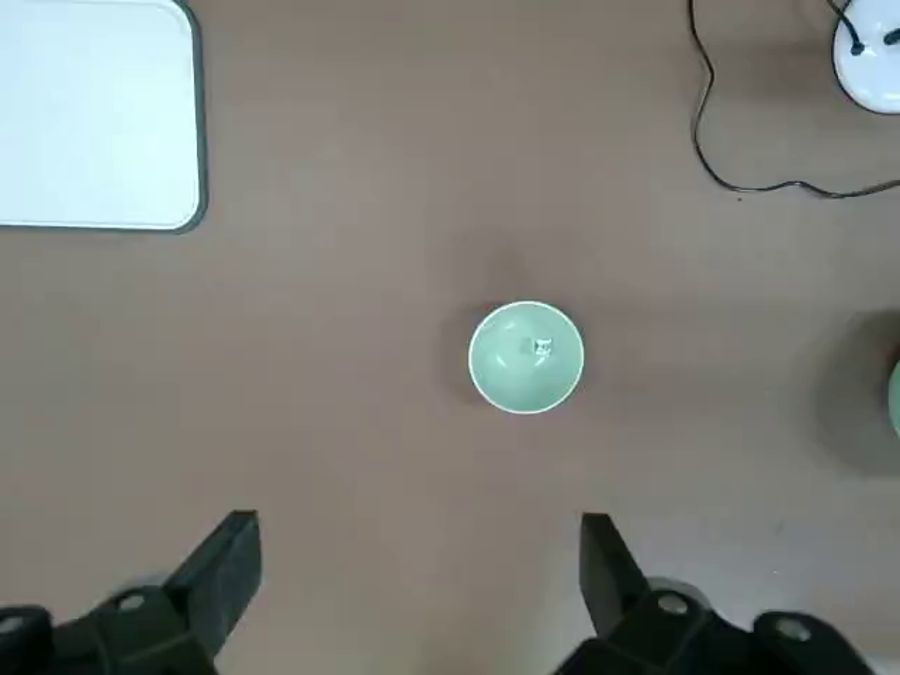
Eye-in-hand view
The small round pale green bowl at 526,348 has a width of 12.4 cm.
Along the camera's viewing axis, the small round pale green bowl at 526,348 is 61.3 cm out.
